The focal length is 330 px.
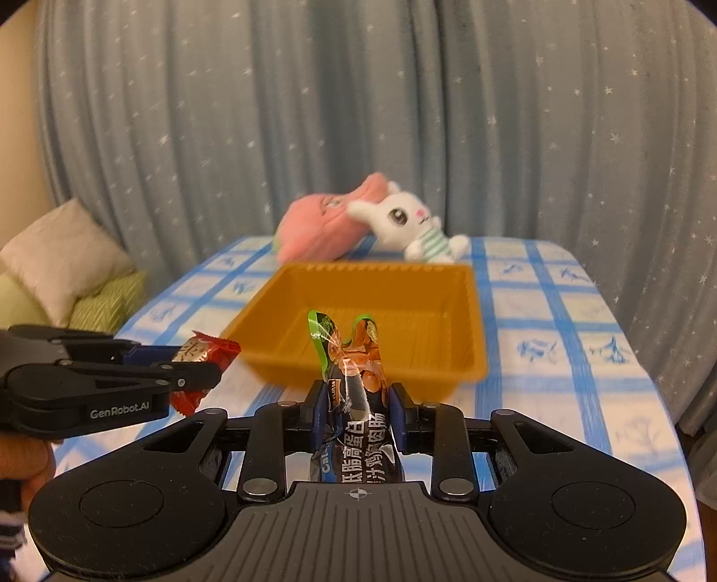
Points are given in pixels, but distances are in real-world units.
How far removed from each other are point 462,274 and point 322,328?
294mm

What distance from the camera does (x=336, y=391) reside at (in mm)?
131

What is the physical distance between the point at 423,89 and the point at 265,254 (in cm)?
49.0

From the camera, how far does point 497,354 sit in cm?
36.9

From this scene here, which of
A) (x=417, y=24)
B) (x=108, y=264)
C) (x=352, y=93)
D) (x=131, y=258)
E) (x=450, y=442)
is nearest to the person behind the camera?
(x=450, y=442)

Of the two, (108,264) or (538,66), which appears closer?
(538,66)

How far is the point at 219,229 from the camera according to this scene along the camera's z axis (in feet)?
2.977

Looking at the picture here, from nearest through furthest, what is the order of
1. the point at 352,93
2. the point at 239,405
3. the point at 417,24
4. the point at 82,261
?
the point at 239,405
the point at 417,24
the point at 352,93
the point at 82,261

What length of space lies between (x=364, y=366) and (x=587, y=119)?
756mm

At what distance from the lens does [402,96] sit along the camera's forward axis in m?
0.560

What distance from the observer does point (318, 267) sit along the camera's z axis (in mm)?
461

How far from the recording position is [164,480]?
5.2cm

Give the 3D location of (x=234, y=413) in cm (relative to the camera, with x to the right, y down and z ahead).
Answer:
(-13.4, 11.2, 33.2)

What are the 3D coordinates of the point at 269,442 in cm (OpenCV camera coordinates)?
(-2.1, 3.1, 7.3)

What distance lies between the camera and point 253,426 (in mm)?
81

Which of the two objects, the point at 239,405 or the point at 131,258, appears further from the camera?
the point at 131,258

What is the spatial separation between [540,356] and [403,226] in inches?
10.42

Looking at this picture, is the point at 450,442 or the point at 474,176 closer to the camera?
the point at 450,442

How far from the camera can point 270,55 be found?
598 millimetres

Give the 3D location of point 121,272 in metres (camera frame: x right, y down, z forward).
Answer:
(-0.871, -0.137, 1.001)

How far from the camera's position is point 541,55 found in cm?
47.6

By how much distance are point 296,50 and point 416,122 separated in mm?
332

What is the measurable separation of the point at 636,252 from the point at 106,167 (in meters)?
1.614
